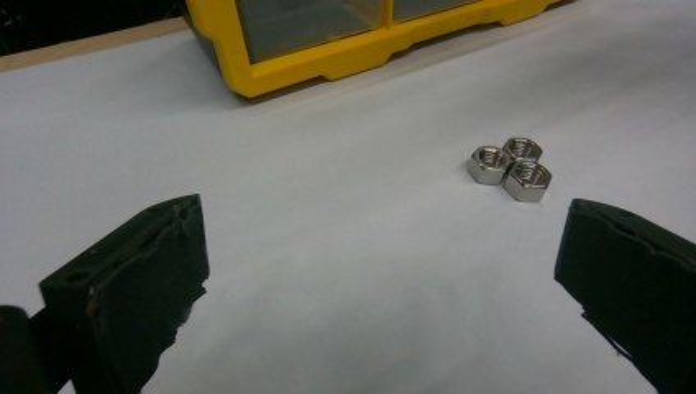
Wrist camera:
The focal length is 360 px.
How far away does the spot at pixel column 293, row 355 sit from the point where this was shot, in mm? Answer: 146 mm
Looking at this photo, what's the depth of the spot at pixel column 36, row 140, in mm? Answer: 242 mm
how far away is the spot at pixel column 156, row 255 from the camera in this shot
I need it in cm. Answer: 6.8 cm
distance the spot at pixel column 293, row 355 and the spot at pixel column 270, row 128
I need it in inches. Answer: 6.0 in
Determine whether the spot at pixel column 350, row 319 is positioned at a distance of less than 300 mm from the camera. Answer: Yep
